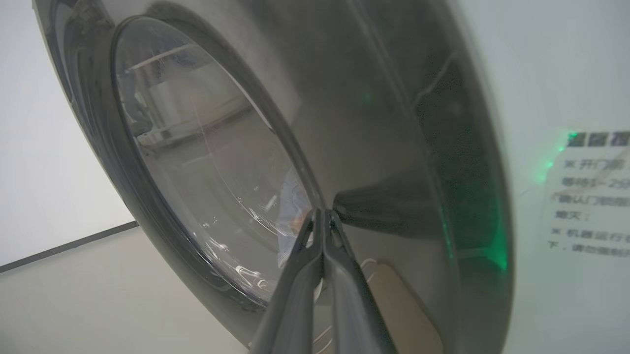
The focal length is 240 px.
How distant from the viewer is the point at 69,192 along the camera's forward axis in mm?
1229

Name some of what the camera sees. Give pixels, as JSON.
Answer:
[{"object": "printed notice", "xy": [586, 196]}]

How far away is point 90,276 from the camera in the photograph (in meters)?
0.98

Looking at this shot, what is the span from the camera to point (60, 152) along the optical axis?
1.17 meters

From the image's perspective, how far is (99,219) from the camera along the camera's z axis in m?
1.30

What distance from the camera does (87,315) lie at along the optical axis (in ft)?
2.54

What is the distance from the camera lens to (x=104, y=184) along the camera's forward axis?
1.25m
